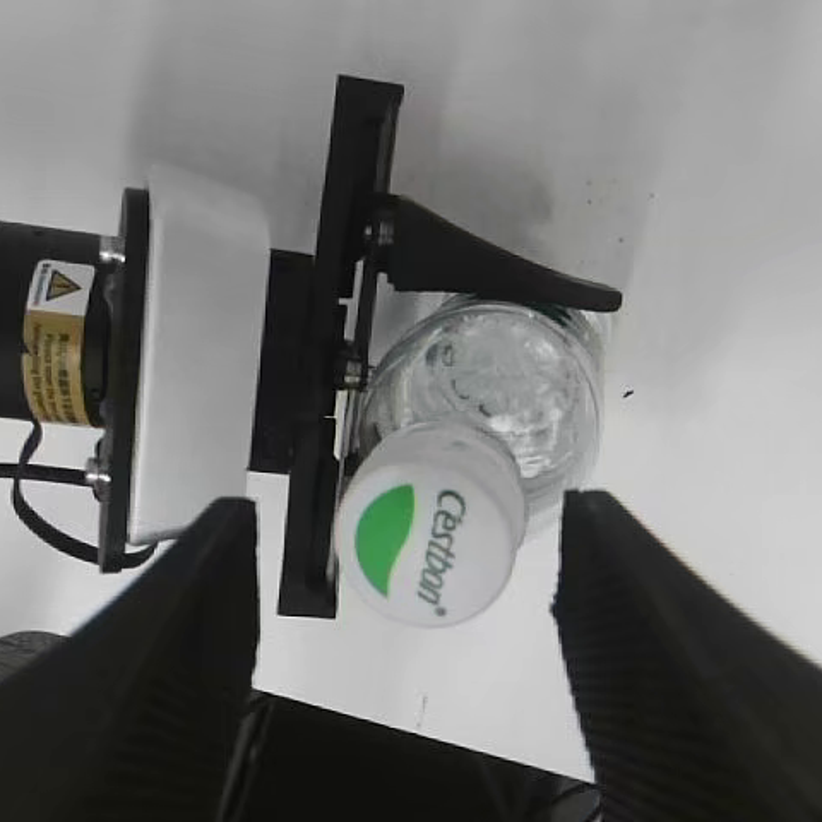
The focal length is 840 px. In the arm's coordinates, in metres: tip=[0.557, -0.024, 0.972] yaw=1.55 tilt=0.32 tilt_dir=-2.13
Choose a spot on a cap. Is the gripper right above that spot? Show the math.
Cap: at (430, 526)
Where the gripper would land: (438, 506)
Offset right in the image ≈ -0.001 m
Offset up in the image ≈ -0.003 m
Image right, in the arm's axes = (cos(yaw), sin(yaw)) = (cos(1.55), sin(1.55)) = (0.021, 1.000)
Image up, in the arm's axes = (-sin(yaw), cos(yaw)) = (-1.000, 0.021)
Move = offset right × image right + offset up × image up = -0.001 × (0.021, 1.000) + (-0.003) × (-1.000, 0.021) = (0.003, -0.001) m
Target = tip + move = (0.557, -0.024) + (0.003, -0.001) = (0.560, -0.025) m
Length of the move = √(0.003² + (-0.001)²) = 0.003 m
Lined up (within 0.02 m)? 0.003 < 0.02, so yes
